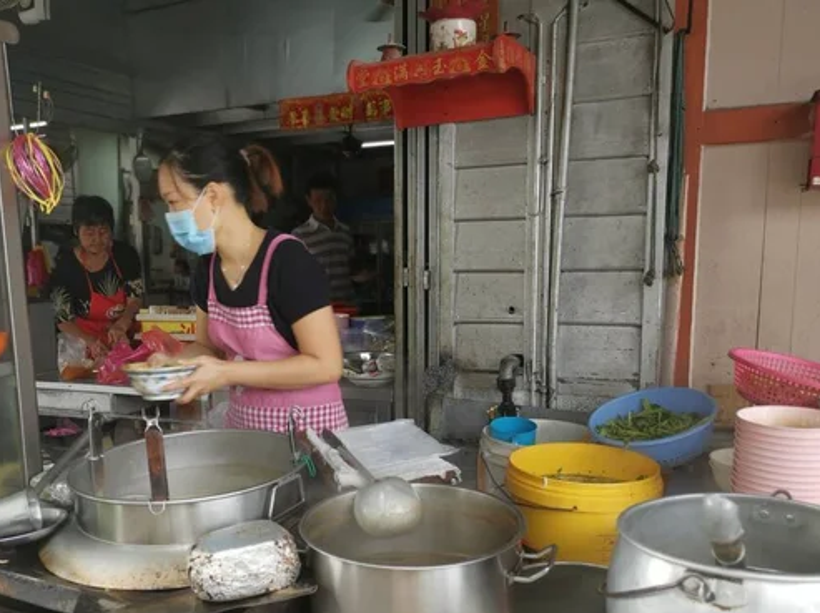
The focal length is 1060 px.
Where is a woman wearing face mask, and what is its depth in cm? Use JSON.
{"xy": [250, 296], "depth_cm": 262.0}
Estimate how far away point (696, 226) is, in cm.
367.8
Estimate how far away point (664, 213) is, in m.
3.655
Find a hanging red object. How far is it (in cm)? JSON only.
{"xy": [453, 83], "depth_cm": 382.6}
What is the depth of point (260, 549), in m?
1.760
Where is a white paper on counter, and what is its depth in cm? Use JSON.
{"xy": [388, 452], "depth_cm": 228.9}
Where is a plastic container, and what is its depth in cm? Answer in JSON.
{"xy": [577, 497], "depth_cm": 204.2}
